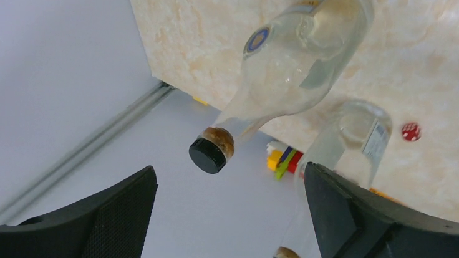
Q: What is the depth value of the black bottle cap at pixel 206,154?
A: 7.4 inches
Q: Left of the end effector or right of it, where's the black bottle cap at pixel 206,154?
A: Left
